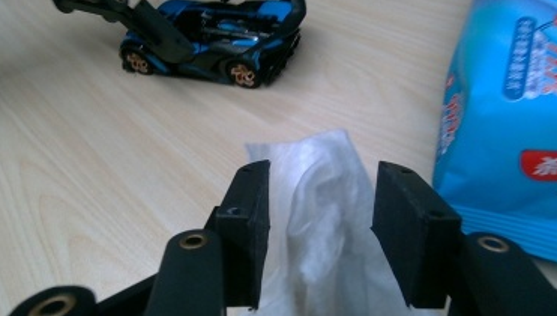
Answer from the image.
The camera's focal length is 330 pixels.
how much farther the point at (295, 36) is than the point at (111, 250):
5.0 centimetres
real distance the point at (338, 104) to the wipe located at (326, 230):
8.8 centimetres
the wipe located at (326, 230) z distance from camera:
13.8 centimetres
